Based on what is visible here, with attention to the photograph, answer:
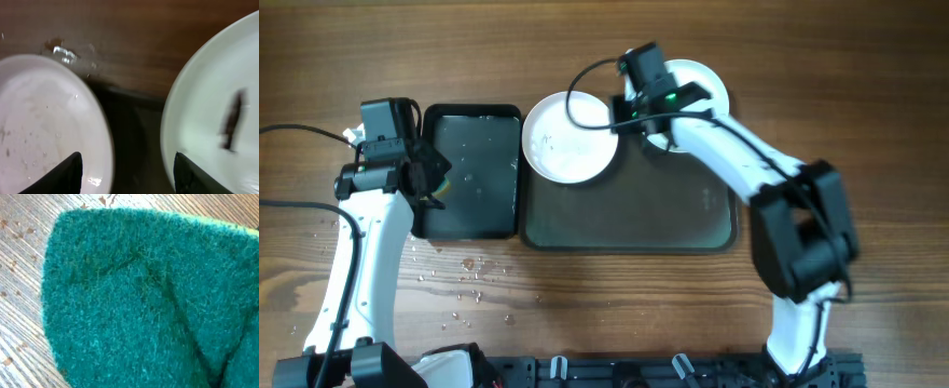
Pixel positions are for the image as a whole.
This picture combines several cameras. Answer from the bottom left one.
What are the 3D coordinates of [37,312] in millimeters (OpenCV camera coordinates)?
(-59, 15, 237)

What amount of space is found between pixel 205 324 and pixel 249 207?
18.2 centimetres

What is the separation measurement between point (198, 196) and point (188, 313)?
0.584 ft

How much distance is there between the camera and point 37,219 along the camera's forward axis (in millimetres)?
247

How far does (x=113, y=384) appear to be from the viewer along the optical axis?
0.082 m

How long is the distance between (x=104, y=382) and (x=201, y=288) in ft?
0.111

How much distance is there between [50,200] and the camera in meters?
0.248

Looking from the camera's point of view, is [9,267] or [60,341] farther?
[9,267]

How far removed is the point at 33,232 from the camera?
0.246m

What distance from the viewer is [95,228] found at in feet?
0.267

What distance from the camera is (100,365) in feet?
0.275

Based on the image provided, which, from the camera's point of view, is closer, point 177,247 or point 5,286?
point 177,247

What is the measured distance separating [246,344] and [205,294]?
0.049 feet

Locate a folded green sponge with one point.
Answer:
(196, 332)

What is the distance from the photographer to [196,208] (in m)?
0.234

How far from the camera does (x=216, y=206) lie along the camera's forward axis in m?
0.232

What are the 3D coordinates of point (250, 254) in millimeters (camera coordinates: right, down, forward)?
(26, -8, 68)

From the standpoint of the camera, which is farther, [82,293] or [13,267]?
[13,267]
